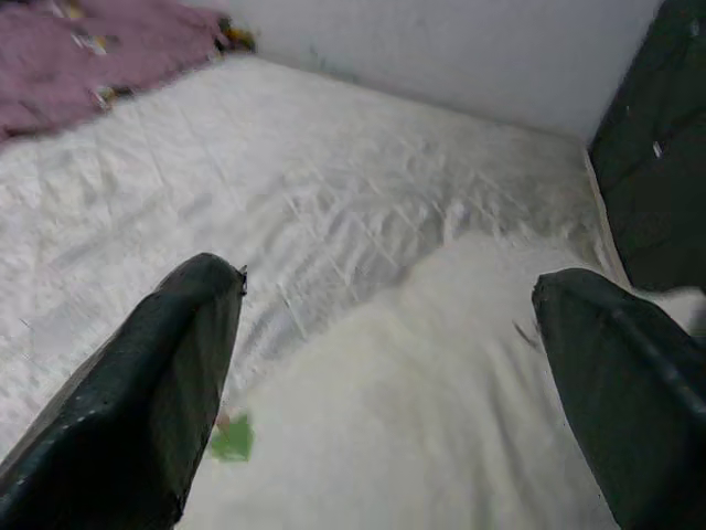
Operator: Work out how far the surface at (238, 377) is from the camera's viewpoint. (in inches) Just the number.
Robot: 20
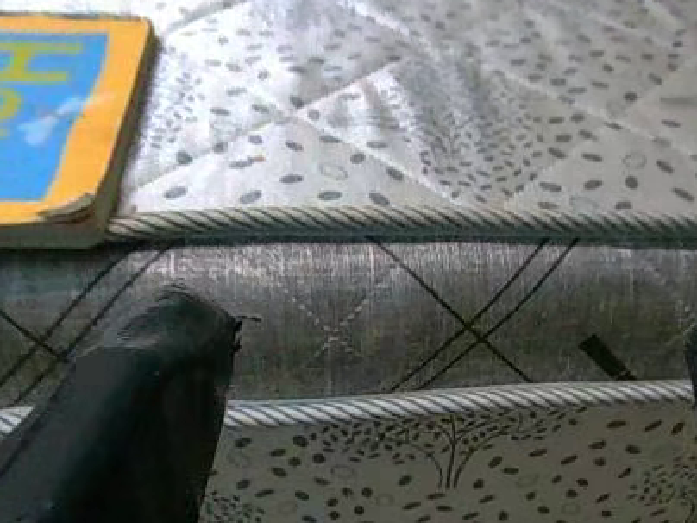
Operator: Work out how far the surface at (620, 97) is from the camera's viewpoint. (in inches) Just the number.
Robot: 13
